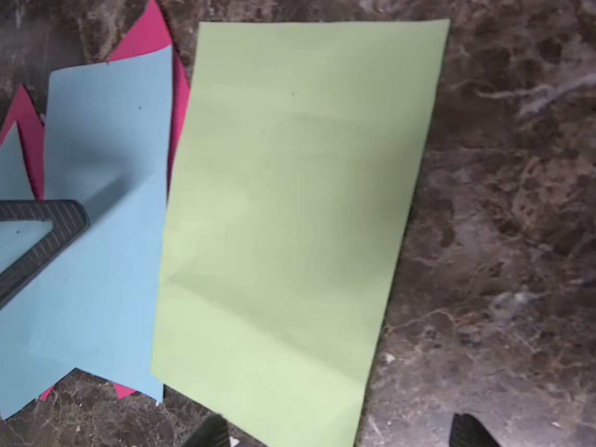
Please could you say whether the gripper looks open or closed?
The gripper looks open, as its two dark tips at the bottom edge are well apart.
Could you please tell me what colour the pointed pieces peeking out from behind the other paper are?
The pointed pieces are bright pink.
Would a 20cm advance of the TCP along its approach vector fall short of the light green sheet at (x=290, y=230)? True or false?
false
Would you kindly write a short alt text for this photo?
Pieces of coloured paper lie on a dark, marbled brown surface, seen from a gripper's camera.
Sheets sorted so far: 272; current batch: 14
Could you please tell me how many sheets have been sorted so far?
272 sheets
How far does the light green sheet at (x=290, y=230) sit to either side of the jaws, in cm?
2.5cm left
